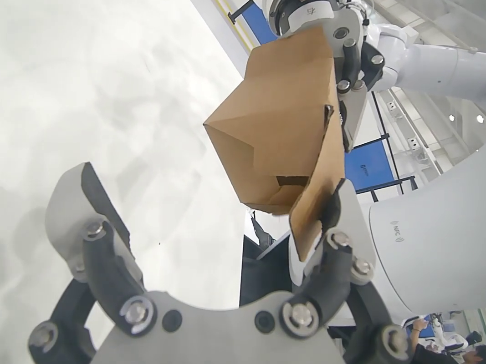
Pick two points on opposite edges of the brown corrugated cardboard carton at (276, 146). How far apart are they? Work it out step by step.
True size ~ 7.6 cm
Edges: (217, 153), (342, 139)
Size in the image = sqrt((342 - 217)**2 + (153 - 139)**2) = 126 px
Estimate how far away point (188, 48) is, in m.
0.46
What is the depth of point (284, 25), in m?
0.20
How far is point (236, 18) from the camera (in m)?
2.72
